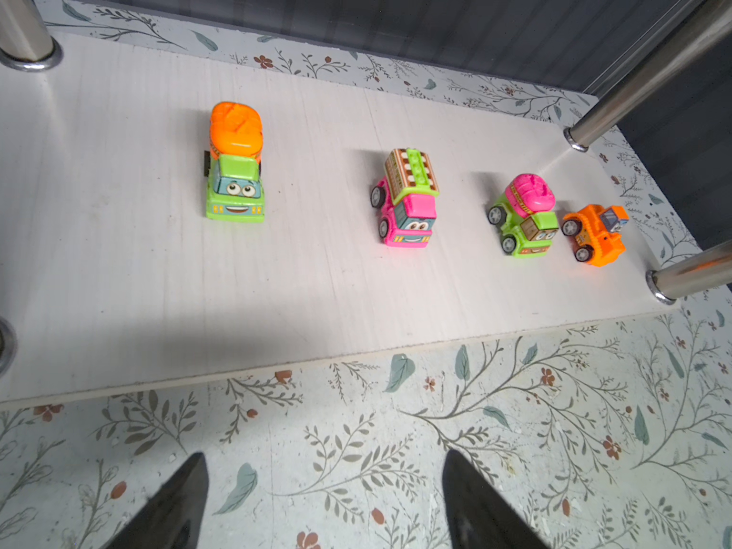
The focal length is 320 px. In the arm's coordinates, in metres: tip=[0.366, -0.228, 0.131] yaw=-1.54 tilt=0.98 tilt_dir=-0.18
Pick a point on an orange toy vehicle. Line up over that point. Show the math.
Orange toy vehicle: at (593, 225)
Spot straight below the gripper: (265, 469)
Error right in the image ≈ 0.229 m
Error up in the image ≈ 0.155 m
Image right, in the arm's axes = (cos(yaw), sin(yaw)) = (cos(-1.54), sin(-1.54)) = (0.031, -1.000)
Image up, in the arm's axes = (-sin(yaw), cos(yaw)) = (1.000, 0.031)
Move = error right × image right + error up × image up = 0.229 × (0.031, -1.000) + 0.155 × (1.000, 0.031) = (0.162, -0.224) m
Target = tip + move = (0.366, -0.228) + (0.162, -0.224) = (0.528, -0.452) m
Length of the move = √(0.162² + (-0.224)²) = 0.276 m
Lined up before moving (within 0.02 m)? 0.276 ≥ 0.02, so no
